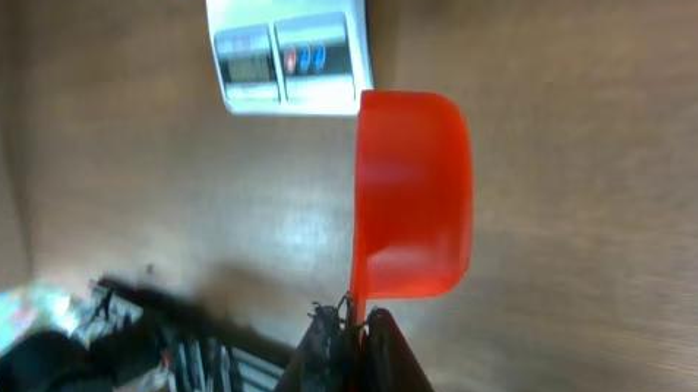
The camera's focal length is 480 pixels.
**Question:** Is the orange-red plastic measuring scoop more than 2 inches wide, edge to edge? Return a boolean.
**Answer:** False

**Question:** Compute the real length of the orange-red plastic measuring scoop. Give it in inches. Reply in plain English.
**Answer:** The estimated length of the orange-red plastic measuring scoop is 1.8 inches.

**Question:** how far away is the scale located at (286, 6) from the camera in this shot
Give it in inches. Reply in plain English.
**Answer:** From the lens, the scale located at (286, 6) is about 12.8 inches away.

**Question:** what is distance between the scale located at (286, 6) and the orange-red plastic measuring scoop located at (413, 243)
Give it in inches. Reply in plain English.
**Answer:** The straight-line distance between the scale located at (286, 6) and the orange-red plastic measuring scoop located at (413, 243) is 10.5 inches.

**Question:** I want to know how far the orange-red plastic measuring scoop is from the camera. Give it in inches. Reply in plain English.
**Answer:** The orange-red plastic measuring scoop is at a depth of 3.8 inches.

